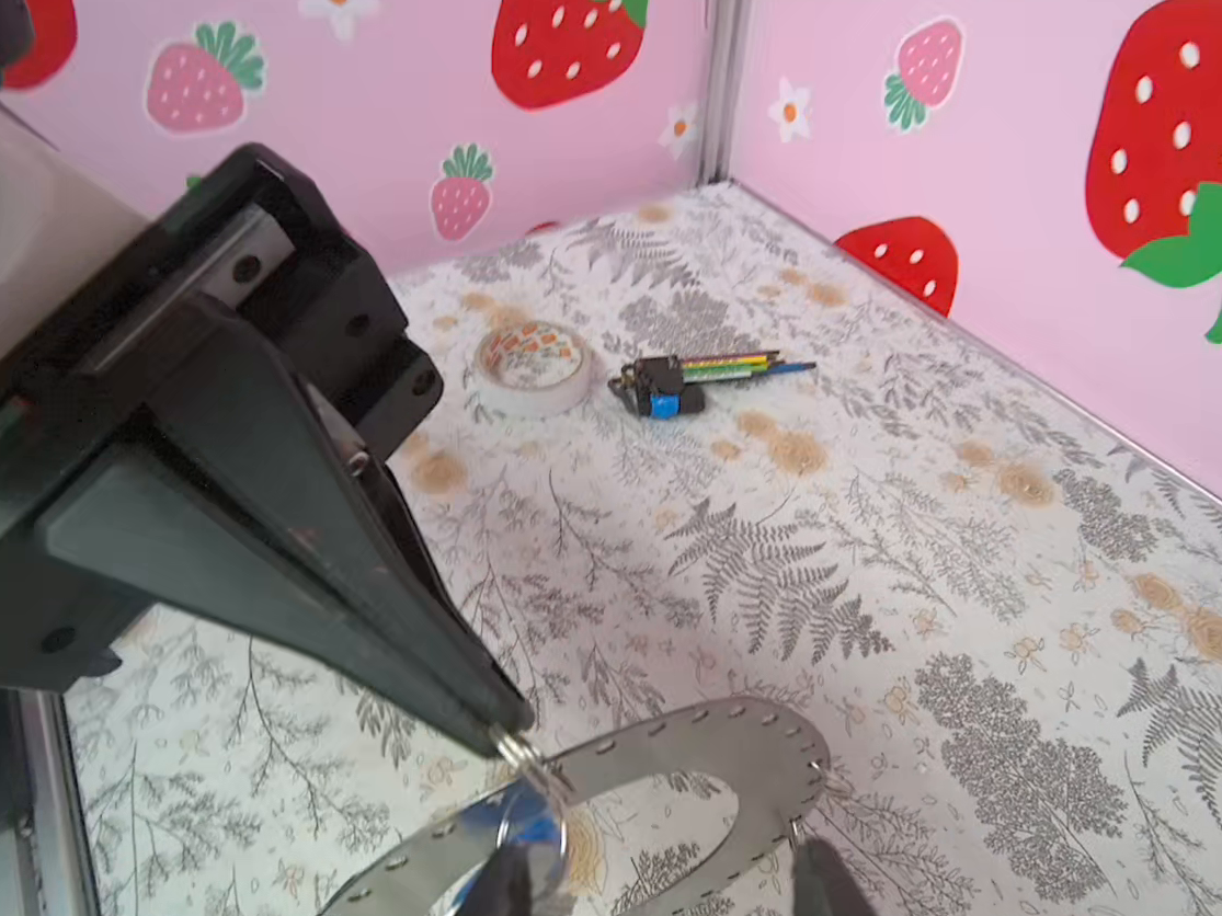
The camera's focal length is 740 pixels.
Planning a pinch grasp on the pale tape roll at (532, 358): how wide is it?
=> approximately 9.3 centimetres
How much distance separates the camera from the pale tape roll at (532, 358)?
=> approximately 59.2 centimetres
